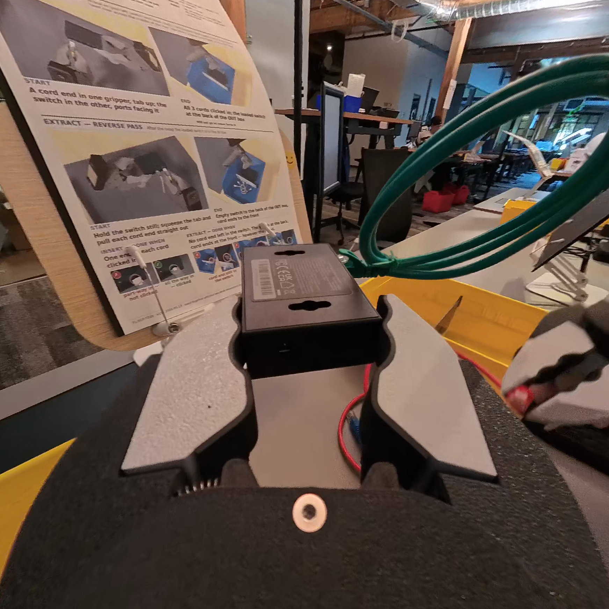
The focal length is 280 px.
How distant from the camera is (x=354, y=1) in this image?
16.461ft

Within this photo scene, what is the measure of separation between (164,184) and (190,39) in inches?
7.63

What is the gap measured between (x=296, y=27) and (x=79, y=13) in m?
1.846

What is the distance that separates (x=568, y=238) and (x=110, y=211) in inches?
36.78

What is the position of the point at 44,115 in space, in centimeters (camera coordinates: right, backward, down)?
(-22.1, -25.5, -16.0)

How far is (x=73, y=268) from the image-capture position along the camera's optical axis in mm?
273

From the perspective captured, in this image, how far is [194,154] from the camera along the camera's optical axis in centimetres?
34.3

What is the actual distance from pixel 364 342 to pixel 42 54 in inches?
14.59

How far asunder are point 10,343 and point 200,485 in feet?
7.026

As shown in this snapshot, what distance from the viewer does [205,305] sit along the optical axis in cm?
35.4

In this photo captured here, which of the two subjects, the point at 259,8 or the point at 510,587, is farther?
the point at 259,8

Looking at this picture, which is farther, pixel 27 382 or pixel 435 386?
pixel 27 382

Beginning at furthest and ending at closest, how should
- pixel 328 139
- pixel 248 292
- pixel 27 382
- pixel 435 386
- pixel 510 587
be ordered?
pixel 328 139, pixel 27 382, pixel 248 292, pixel 435 386, pixel 510 587

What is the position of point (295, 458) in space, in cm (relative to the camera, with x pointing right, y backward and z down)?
(-1.0, -33.6, 18.9)

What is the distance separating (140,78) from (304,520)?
415 mm

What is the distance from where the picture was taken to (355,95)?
2.179 m

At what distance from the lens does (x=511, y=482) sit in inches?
2.17

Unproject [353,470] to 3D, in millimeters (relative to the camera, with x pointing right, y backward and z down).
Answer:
(60, -326, 199)

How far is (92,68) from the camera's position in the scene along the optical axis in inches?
11.14

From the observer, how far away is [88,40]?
11.26 inches

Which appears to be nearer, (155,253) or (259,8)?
(155,253)

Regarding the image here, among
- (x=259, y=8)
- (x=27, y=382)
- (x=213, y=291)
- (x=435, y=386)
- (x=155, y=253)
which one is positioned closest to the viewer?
(x=435, y=386)

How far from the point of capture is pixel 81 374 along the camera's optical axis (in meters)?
0.435
